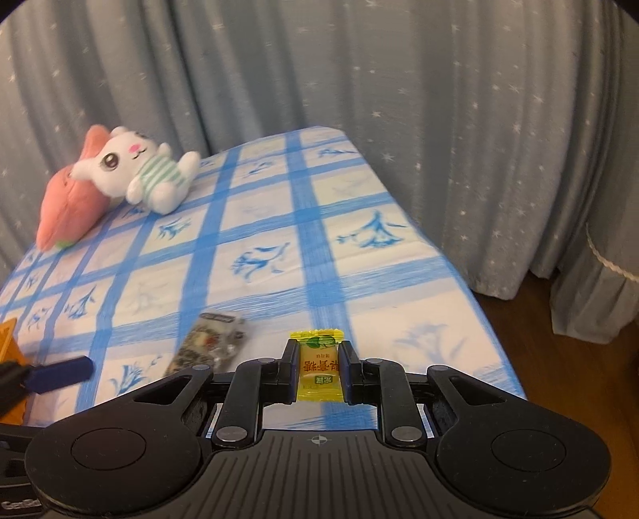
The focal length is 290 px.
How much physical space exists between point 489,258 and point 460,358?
959 mm

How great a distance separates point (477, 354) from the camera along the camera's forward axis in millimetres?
176

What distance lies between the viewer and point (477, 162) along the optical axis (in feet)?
2.501

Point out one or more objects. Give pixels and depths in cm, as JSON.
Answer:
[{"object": "yellow candy", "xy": [318, 373], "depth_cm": 13.0}, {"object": "checked table", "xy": [260, 223], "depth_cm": 32.6}]

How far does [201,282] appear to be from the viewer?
0.897ft

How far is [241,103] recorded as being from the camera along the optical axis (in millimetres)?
507

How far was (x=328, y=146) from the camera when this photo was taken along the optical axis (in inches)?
18.15

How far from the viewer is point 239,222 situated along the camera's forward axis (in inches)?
13.22

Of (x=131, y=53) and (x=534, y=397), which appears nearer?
(x=131, y=53)

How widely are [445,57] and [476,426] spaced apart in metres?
0.794

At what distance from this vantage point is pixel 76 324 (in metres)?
0.265

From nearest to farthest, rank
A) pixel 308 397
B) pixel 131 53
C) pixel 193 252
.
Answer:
pixel 308 397 < pixel 193 252 < pixel 131 53

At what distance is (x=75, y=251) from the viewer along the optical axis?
1.301 ft

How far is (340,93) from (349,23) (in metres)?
0.171

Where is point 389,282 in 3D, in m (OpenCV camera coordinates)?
(0.057, 0.005, 0.236)

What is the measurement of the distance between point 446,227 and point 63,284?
41.37 inches

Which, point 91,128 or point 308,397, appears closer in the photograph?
point 308,397

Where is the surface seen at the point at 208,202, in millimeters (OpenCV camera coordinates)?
(-157, -105, 394)
